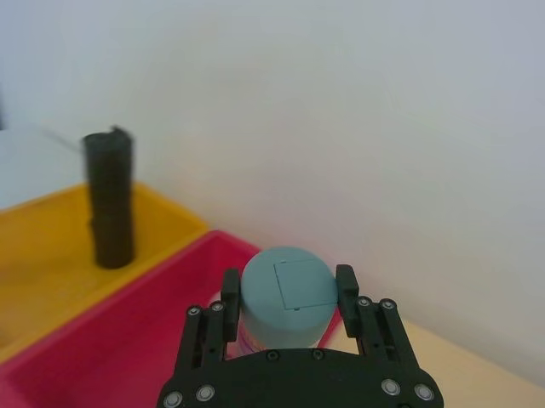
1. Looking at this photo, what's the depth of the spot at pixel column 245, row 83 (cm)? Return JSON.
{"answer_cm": 41.0}
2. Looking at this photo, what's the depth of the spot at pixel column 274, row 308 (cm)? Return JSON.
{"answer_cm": 15.8}
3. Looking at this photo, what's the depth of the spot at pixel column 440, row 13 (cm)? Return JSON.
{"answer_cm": 29.5}
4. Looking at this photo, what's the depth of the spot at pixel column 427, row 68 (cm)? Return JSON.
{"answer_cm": 31.5}
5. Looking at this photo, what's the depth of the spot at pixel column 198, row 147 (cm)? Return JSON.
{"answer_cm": 49.8}
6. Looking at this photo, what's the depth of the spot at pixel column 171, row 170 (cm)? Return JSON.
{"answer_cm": 54.7}
